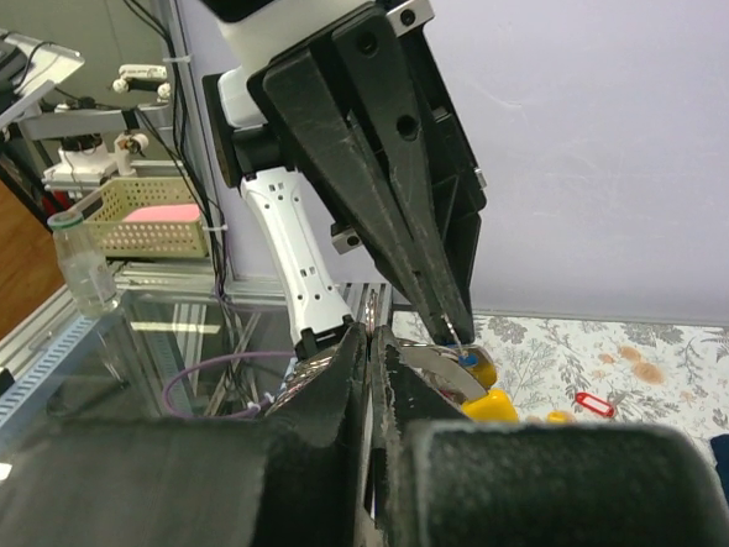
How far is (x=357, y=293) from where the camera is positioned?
0.831 m

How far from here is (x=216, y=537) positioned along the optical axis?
30mm

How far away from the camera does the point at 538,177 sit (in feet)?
2.342

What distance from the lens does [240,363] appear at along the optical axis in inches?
28.53

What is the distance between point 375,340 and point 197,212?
34.88 inches

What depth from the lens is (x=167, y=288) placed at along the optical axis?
864 mm

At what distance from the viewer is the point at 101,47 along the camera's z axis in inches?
85.21

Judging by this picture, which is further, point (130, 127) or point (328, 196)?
point (130, 127)

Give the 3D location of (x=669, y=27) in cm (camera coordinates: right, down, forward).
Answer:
(38.0, -30.7, 58.9)

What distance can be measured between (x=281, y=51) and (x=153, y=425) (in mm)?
176

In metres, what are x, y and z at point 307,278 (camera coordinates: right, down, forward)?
(-0.061, 0.005, 0.518)

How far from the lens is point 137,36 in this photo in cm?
211.6

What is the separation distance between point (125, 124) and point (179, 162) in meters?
0.089

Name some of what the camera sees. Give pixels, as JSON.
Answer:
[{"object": "yellow tag", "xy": [491, 404]}]

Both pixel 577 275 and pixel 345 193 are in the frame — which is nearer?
pixel 345 193

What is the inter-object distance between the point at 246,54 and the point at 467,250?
118 millimetres

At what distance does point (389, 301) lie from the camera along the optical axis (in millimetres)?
811
